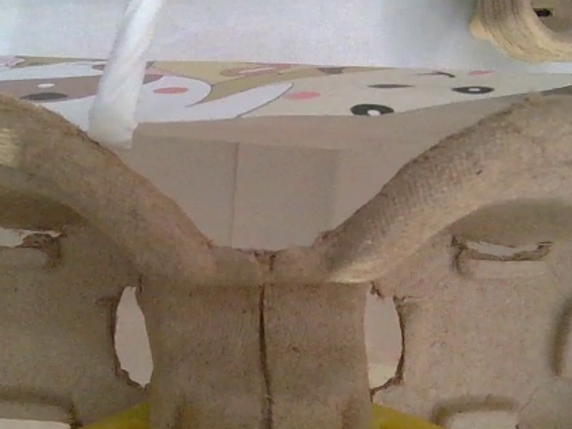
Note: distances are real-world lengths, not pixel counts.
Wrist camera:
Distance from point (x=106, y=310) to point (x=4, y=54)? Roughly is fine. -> 0.25 meters.
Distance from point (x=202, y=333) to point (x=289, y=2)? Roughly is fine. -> 0.30 meters.
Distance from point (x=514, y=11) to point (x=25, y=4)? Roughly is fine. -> 0.27 meters.
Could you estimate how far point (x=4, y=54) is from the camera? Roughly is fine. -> 0.29 meters.
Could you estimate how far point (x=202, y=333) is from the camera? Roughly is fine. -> 0.07 meters.
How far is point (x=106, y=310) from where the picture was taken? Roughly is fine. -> 0.09 meters.
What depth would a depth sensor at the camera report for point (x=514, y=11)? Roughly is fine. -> 0.31 meters.
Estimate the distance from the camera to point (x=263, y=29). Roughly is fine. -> 0.33 meters.
